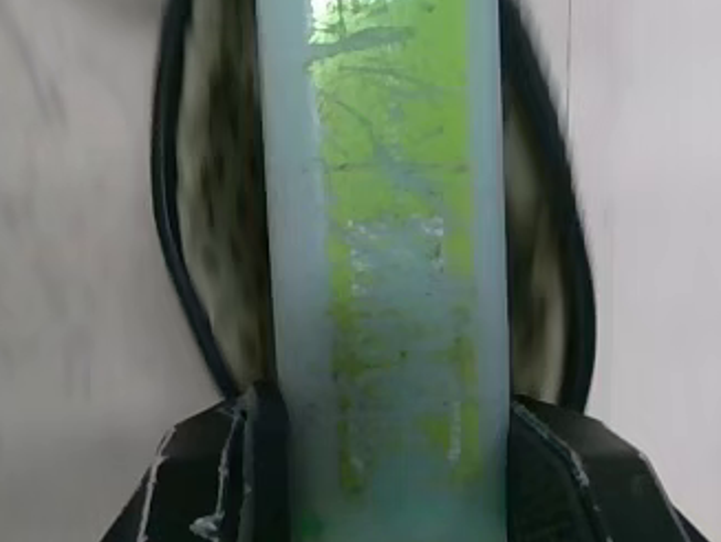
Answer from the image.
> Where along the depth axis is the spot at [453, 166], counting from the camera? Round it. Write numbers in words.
nine centimetres
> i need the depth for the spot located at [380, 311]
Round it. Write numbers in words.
nine centimetres
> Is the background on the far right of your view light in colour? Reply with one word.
Yes
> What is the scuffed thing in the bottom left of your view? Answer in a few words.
Part of the black gripper
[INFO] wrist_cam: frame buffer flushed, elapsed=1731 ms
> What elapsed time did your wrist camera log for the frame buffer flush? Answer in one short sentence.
The logged elapsed time was 1731 ms.
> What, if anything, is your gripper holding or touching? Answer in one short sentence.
A pale, translucent bar with a worn green strip is between the gripper's black jaws.
